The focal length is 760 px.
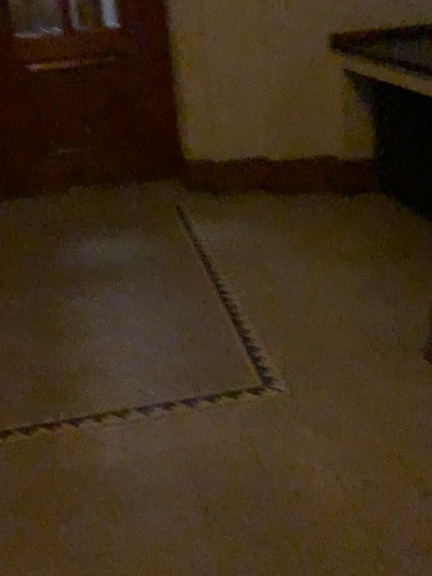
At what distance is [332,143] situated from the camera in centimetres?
470

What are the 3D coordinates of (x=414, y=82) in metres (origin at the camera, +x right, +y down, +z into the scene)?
(1.03, -1.07, 3.92)

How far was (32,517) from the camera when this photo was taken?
219cm

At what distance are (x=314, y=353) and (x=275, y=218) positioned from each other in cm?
166

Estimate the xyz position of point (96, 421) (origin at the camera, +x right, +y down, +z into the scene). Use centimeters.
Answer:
(-41, 46, 264)

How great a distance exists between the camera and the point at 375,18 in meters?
4.47

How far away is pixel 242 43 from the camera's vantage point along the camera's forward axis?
15.2ft

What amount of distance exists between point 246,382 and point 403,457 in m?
0.68

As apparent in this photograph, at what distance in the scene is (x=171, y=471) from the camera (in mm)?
2350

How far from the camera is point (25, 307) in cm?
356

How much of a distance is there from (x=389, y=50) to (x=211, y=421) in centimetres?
270

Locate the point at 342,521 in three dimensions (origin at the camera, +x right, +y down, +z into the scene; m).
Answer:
(0.34, 0.62, 2.08)

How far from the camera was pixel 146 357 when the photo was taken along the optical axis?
9.95 ft

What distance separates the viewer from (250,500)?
2.20 meters

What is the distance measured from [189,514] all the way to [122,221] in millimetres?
2715

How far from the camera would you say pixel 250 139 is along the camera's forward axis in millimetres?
4863
